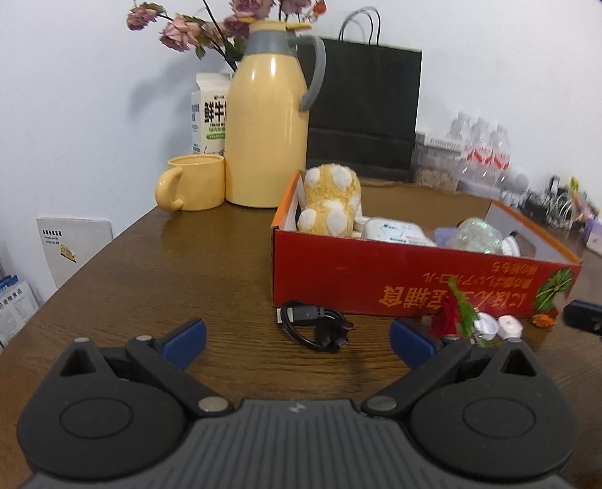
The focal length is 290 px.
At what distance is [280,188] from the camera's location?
0.448 m

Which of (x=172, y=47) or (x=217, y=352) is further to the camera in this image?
(x=172, y=47)

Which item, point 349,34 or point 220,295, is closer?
point 220,295

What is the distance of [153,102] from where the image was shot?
61.8 centimetres

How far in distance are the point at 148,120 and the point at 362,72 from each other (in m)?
0.549

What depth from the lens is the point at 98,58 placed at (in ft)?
1.792

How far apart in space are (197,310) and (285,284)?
7.8cm

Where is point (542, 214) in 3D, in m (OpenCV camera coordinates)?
(0.683, -0.089, 0.597)

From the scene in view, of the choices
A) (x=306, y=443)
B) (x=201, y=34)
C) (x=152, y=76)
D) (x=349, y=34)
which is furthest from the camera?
(x=152, y=76)

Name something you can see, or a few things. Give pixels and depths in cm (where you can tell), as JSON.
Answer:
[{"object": "coiled black cable", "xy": [316, 329]}, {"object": "wooden counter", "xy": [154, 269], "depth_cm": 27.5}]

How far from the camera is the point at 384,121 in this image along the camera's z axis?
527mm

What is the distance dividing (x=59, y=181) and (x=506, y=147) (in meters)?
1.370

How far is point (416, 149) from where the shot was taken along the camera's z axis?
54.8cm

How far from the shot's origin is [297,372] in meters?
0.178

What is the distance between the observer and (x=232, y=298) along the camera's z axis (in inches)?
9.70

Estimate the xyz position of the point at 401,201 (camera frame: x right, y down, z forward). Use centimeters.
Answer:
(15.2, -6.6, 41.5)

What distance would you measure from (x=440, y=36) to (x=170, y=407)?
0.819 metres

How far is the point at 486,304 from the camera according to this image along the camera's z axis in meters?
0.220
